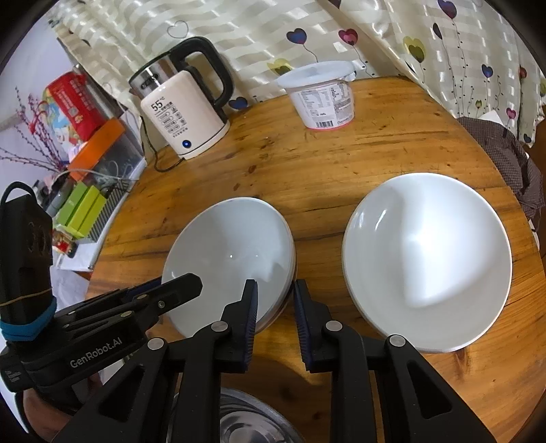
**Question:** Please tell me the depth of the surface at (301, 394) as seen from the camera. Measure in cm. Digits only.
**Answer:** 12.1

**Question:** What's the distance from my viewpoint to the surface at (370, 119) in cm? Digits only.
**Answer:** 26.1

**Question:** Quick one: the surface at (407, 112) nearer the lens than the surface at (160, 344)?
**Answer:** no

**Question:** Which one's further back, the surface at (101, 289) or the surface at (252, 62)?
**Answer:** surface at (252, 62)

**Question:** Estimate the true distance between the surface at (101, 289) and the surface at (160, 344). Measure in cm. Digits only.
**Answer:** 38.7

**Question:** For this image, determine the depth of the surface at (430, 362). Measure in cm. Digits only.
**Answer:** 9.4

**Question:** How far is the surface at (370, 119) away from the surface at (407, 112) in cm? Digits only.
**Answer:** 6.9

